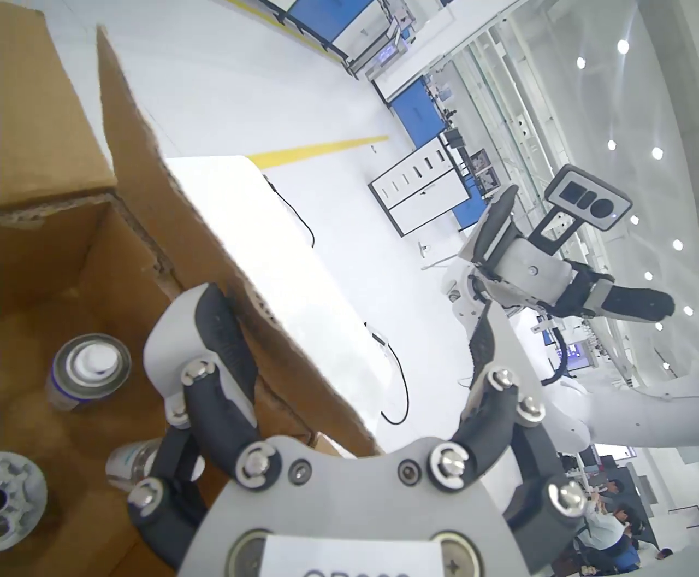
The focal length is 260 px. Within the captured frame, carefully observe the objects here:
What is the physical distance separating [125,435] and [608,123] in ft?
21.994

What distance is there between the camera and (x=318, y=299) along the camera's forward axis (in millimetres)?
528

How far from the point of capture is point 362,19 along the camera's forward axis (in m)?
3.262

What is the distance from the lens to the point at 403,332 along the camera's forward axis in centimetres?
215.3

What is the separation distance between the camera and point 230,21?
72.86 inches

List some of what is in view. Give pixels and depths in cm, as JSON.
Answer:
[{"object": "spray can", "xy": [86, 372], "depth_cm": 15.4}]

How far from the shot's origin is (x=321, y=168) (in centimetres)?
213.9

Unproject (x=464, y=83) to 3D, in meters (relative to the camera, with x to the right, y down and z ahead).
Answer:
(2.034, -3.792, 4.613)

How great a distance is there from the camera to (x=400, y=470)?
0.202ft

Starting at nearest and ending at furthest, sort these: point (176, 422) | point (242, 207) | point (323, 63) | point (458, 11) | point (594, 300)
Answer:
point (176, 422), point (594, 300), point (242, 207), point (323, 63), point (458, 11)

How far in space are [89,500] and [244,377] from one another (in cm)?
24.3

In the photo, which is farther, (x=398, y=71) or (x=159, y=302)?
(x=398, y=71)

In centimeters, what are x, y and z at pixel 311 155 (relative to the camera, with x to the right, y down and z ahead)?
(-34.1, -108.0, 207.8)

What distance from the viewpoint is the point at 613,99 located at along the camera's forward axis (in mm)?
3689

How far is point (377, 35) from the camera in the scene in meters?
3.789

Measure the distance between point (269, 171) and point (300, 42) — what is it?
2.381m

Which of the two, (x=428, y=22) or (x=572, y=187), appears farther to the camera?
(x=428, y=22)

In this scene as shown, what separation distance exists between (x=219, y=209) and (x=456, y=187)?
2507 mm
